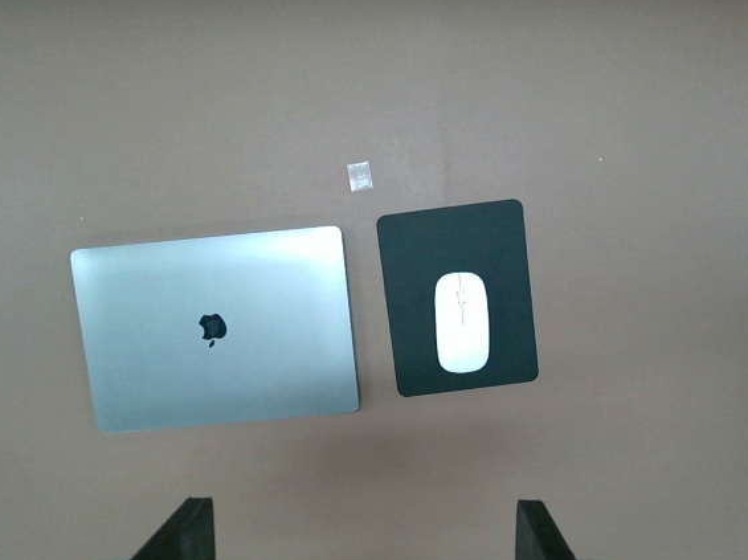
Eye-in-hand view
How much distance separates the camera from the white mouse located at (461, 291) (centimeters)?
57.4 cm.

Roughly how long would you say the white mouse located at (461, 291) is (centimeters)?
11.3 cm.

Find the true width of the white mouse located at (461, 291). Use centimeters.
5.8 cm.

